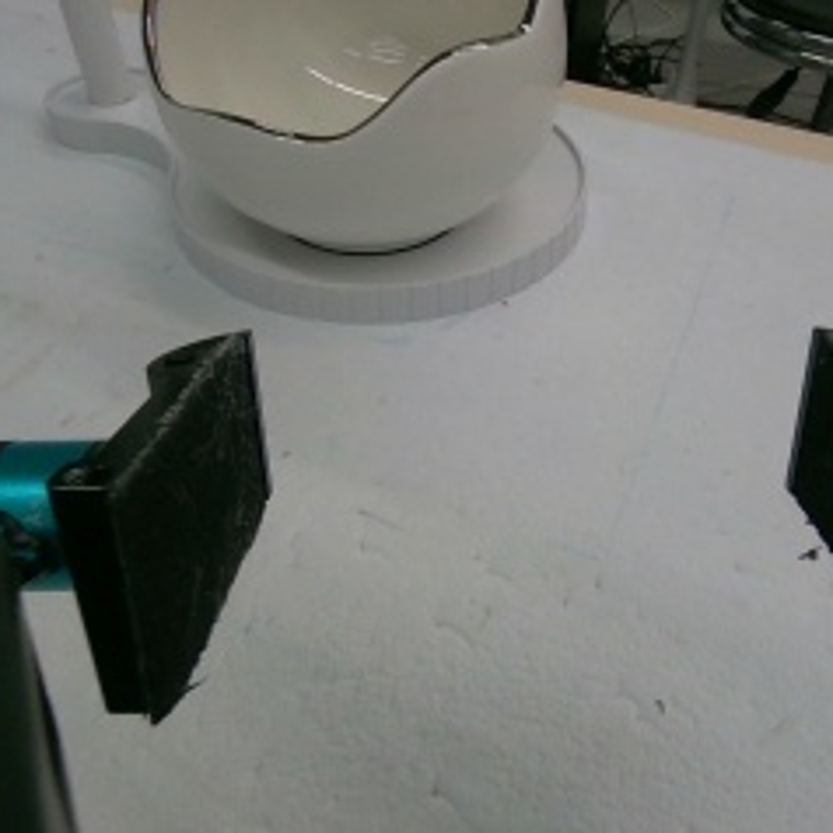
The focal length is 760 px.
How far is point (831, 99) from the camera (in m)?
0.986
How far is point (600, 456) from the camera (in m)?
0.221
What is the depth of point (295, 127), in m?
0.285
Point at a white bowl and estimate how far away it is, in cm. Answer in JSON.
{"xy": [348, 155], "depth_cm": 21.1}
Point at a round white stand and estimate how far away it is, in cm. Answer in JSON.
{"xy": [460, 271], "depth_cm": 26.2}
